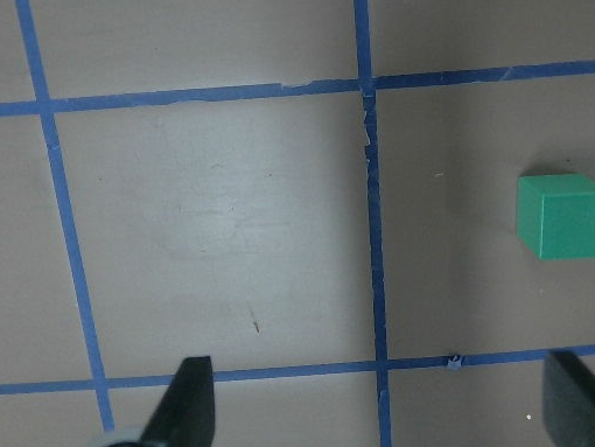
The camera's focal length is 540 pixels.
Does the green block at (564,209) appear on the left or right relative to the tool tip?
Confirmed: right.
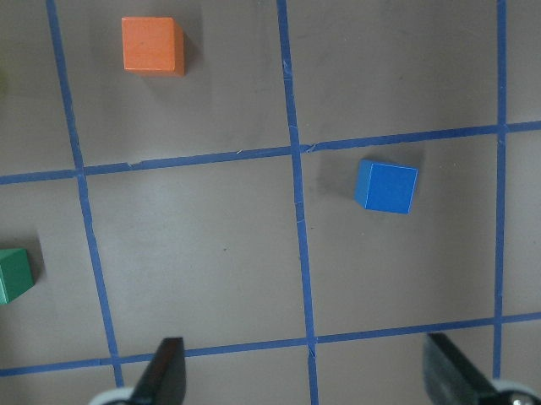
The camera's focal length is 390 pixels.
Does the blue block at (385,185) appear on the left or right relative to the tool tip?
Confirmed: right.
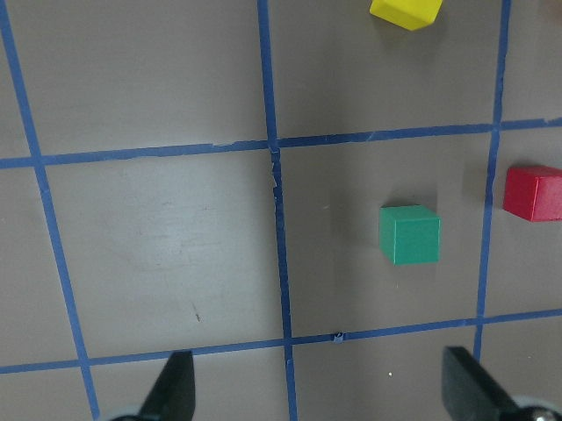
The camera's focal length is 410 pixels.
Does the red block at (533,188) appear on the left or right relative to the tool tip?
Confirmed: right.
